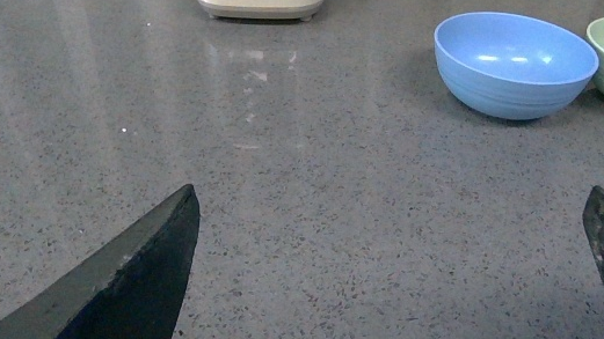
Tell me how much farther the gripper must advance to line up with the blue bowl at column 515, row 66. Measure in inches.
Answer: 12.7
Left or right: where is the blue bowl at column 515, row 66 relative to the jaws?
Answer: right
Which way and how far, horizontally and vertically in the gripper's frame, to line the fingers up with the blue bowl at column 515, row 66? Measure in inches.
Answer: 6.1 to the right and 4.7 down
